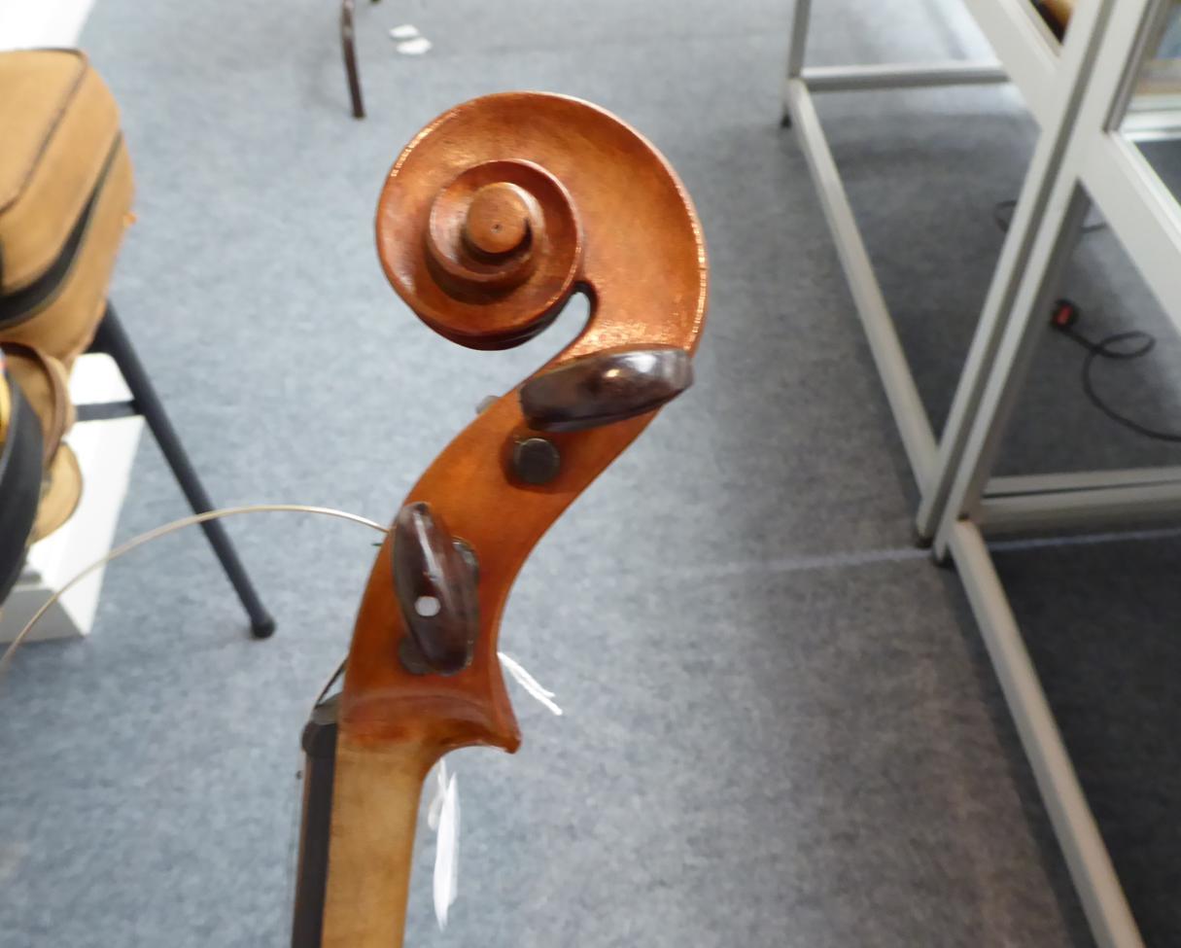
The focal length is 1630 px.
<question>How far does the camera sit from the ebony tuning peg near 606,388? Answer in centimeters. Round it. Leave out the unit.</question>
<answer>23</answer>
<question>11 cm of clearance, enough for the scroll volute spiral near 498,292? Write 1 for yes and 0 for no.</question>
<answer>1</answer>
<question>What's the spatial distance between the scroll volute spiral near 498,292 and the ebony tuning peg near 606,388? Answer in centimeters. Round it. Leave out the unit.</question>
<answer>4</answer>
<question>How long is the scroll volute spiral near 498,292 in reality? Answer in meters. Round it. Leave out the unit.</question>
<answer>0.11</answer>
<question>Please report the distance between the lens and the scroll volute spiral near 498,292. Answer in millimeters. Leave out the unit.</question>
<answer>260</answer>
